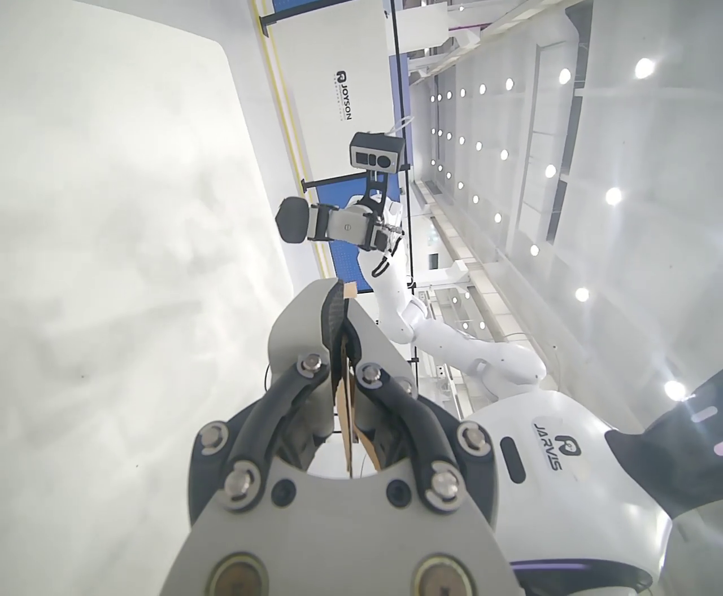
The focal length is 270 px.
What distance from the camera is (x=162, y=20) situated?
1.102 m

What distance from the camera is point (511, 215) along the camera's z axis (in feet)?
17.666

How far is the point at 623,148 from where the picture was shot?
10.701 feet

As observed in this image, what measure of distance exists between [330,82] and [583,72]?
13.098ft

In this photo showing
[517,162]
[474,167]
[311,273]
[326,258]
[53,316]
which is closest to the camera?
[53,316]

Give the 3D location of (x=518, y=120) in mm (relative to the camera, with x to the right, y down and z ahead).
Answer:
(3246, -3415, 4819)

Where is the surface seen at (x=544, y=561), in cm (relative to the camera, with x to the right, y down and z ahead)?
(25.7, 33.4, 31.3)

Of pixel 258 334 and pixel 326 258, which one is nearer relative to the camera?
pixel 258 334

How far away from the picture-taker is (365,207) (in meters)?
0.390

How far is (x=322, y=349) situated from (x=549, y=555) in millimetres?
460

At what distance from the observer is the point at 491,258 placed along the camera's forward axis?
20.250 ft

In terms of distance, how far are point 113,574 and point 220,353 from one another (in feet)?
0.919

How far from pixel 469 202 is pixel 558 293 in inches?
125.80

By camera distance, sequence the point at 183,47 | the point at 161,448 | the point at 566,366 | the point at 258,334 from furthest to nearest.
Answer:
the point at 566,366, the point at 258,334, the point at 183,47, the point at 161,448

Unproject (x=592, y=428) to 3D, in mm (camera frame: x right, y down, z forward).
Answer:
(384, 196, 394)

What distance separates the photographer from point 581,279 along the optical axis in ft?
13.710

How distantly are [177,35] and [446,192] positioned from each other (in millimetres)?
8164

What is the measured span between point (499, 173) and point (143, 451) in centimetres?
697.5

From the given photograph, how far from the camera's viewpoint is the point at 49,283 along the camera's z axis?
20.6 cm

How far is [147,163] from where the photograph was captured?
1.030 ft

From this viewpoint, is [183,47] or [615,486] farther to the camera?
[183,47]

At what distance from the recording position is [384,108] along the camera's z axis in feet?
8.331

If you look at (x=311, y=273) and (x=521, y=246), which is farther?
(x=521, y=246)
